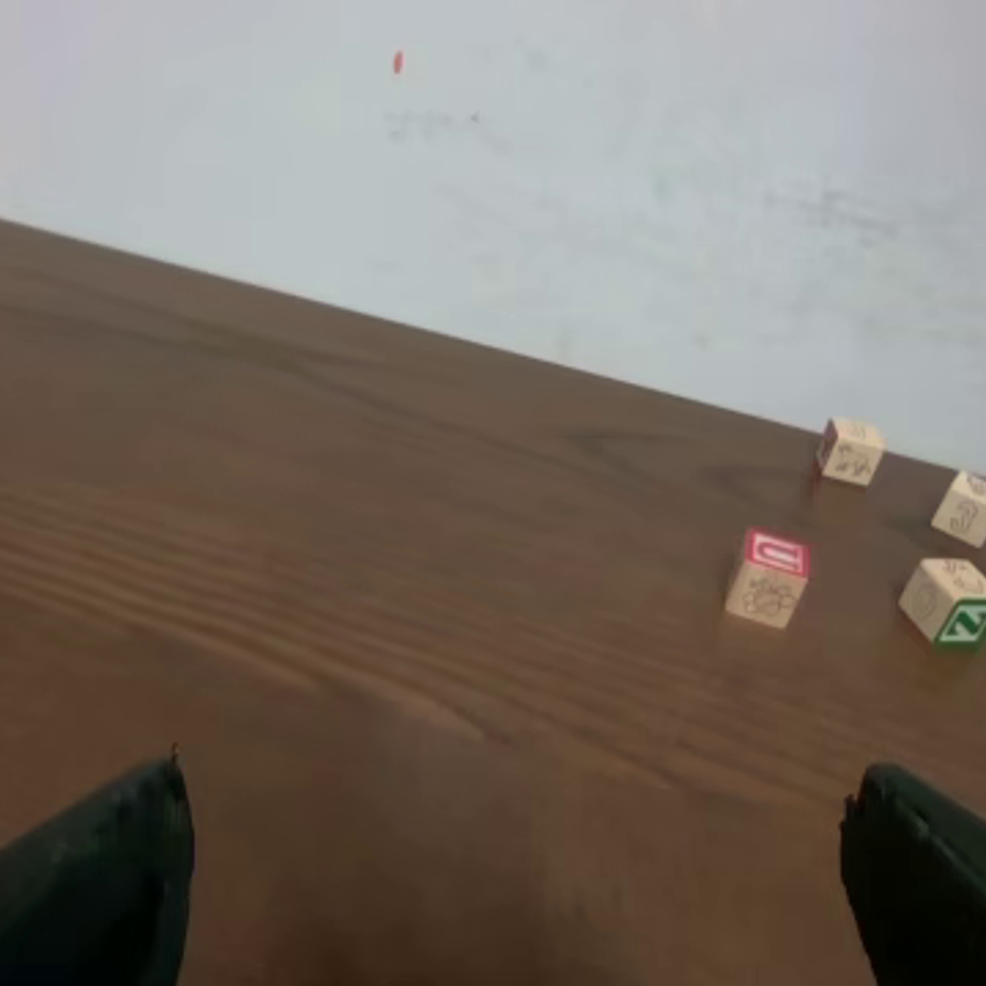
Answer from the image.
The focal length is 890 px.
Operator: If we only count the gripper's forward direction, how far is the cube at (949, 601) from the fingertips?
1) 28.4 centimeters 2) 14.1 centimeters 3) 7.0 centimeters 4) 57.2 centimeters
Robot: 1
Operator: Please report the left/right offset of the cube at (949, 601) from the gripper.
1) left: 20.2 centimeters 2) right: 20.2 centimeters
Robot: 2
Operator: Left or right of the claw is the whitish block at (768, 587)?
1) left 2) right
Robot: 2
Operator: Along the approach axis only, how far from the fingertips to the whitish block at (768, 587)?
1) 17.0 centimeters 2) 10.5 centimeters 3) 27.7 centimeters
Robot: 3
